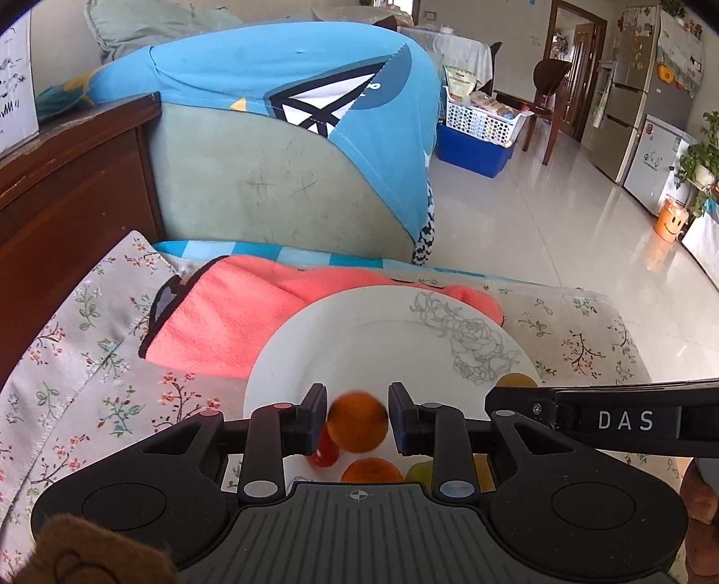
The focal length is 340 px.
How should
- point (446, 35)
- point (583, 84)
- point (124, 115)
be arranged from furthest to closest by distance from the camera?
point (583, 84), point (446, 35), point (124, 115)

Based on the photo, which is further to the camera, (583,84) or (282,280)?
(583,84)

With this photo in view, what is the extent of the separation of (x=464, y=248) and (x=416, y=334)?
0.84 metres

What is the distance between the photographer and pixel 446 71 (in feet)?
4.13

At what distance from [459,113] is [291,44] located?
145.5 cm

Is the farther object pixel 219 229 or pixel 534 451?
pixel 219 229

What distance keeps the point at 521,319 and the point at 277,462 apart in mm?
285

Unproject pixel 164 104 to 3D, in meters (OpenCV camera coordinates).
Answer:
(-0.214, -0.225, 0.269)

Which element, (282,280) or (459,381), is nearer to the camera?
(459,381)

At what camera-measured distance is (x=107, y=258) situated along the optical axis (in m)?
0.26

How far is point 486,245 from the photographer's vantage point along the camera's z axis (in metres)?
1.03

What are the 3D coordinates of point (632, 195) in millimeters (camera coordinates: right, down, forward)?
(2284, -968, 2009)

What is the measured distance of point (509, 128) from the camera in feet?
4.18

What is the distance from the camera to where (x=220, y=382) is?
0.721 ft

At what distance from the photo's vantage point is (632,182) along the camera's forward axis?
193.2 centimetres

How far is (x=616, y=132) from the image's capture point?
2000 mm

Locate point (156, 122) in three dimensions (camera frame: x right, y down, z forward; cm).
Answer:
(-22.8, -21.0, 28.1)

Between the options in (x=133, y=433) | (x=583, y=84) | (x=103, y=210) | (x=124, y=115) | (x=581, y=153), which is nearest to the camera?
(x=133, y=433)

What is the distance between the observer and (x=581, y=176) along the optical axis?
2.00m

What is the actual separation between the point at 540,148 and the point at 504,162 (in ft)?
3.00

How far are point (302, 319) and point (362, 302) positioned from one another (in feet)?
0.16

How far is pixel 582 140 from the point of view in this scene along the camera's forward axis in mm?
2847

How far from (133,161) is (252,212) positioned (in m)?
0.15
